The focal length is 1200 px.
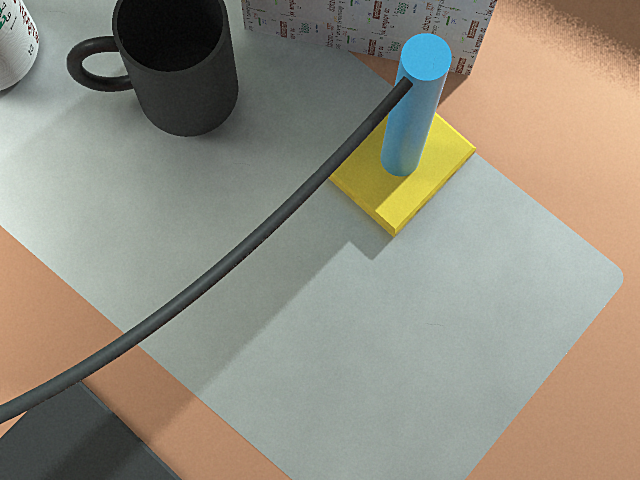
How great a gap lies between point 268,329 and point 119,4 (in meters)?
0.231

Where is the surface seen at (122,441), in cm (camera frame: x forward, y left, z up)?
(76.2, 12.5, -12.8)

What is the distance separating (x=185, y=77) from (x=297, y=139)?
0.421 feet

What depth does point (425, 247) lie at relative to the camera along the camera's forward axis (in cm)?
80.9

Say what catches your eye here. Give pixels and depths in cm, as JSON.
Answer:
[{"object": "mug", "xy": [169, 49], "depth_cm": 83.5}]

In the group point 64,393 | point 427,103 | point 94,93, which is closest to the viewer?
point 427,103

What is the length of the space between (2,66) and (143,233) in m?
0.144

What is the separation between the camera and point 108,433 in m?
0.763

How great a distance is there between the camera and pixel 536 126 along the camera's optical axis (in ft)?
2.722

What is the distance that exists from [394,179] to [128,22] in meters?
0.202

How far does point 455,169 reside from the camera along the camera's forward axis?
0.808 metres

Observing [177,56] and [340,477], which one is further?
[177,56]

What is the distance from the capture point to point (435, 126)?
0.813 m

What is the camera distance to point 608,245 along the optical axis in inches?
31.93

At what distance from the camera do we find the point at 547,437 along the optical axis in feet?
2.563

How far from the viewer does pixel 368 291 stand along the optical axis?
31.56 inches

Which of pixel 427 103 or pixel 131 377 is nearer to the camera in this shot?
pixel 427 103

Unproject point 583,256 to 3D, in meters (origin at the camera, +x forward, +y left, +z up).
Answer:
(0.809, -0.178, -0.011)
